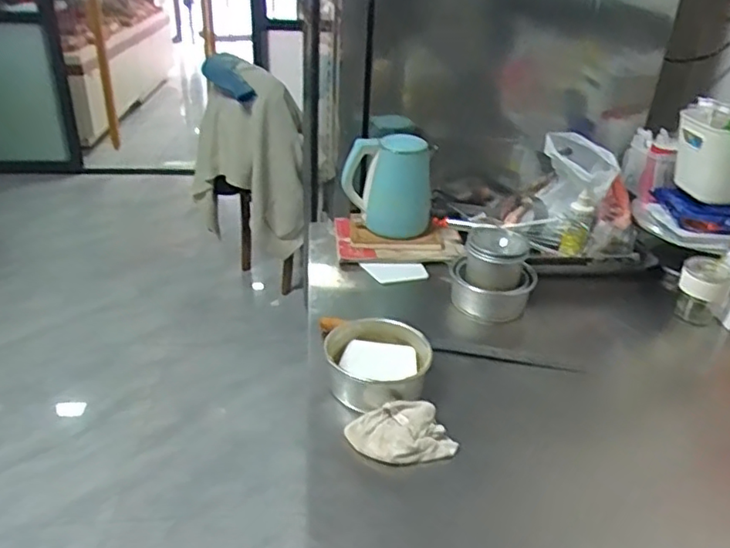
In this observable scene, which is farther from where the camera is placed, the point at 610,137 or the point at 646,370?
the point at 610,137

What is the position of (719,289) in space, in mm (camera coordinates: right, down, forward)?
(658, 29, 1145)

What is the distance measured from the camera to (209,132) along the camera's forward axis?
224.0 cm

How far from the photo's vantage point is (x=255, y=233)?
2.489 metres

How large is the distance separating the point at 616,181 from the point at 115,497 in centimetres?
152.1

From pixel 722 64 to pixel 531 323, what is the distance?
2.537 feet

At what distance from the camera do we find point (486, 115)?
74.68 inches

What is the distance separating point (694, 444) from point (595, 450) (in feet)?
0.585

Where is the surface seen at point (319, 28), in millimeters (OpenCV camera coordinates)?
(-120, -640, 1607)

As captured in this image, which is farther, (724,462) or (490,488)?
(724,462)

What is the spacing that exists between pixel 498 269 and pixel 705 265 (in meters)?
0.390

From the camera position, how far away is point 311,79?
1691mm

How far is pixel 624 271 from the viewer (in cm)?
128.2

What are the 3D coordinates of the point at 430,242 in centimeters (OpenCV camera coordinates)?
(14.7, -7.0, 137.7)

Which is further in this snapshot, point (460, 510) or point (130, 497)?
point (130, 497)

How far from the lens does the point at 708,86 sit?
155.0cm

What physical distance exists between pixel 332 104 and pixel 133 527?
4.171ft

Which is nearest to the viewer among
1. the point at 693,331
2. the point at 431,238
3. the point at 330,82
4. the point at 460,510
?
the point at 460,510

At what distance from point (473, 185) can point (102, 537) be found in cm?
136.7

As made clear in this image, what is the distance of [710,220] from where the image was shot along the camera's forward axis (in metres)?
1.178

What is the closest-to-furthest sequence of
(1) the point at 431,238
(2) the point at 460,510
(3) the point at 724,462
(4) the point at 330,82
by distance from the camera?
(2) the point at 460,510
(3) the point at 724,462
(1) the point at 431,238
(4) the point at 330,82

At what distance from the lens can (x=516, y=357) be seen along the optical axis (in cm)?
105.6

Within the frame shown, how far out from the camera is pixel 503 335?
1200 mm
